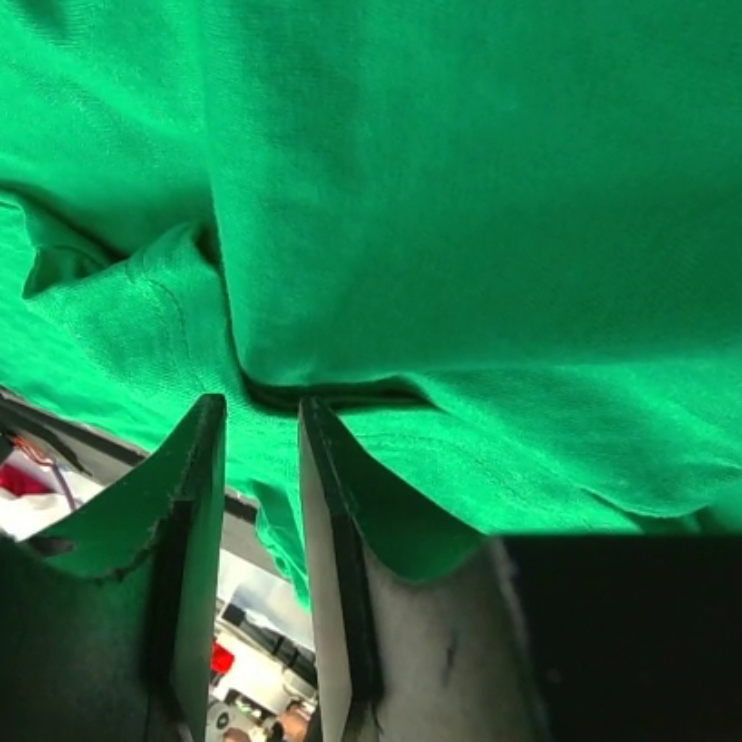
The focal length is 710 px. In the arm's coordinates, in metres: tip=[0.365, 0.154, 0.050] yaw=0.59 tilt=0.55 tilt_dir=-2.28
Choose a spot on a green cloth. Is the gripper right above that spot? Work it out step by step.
Green cloth: pixel (461, 153)
Spot straight below the gripper: (272, 387)
Gap right in the picture ≈ 0.020 m
Gap up in the picture ≈ 0.062 m
Picture right, in the arm's axes = (cos(yaw), sin(yaw)) = (cos(0.59), sin(0.59)) = (0.831, 0.556)
Picture up, in the arm's axes = (-sin(yaw), cos(yaw)) = (-0.556, 0.831)
Move = gap right × picture right + gap up × picture up = 0.020 × (0.831, 0.556) + 0.062 × (-0.556, 0.831) = (-0.018, 0.063) m
Target = tip + move = (0.365, 0.154) + (-0.018, 0.063) = (0.347, 0.217) m
Length of the move = √((-0.018)² + 0.063²) = 0.066 m
Lined up (within 0.02 m)? 0.066 ≥ 0.02, so no
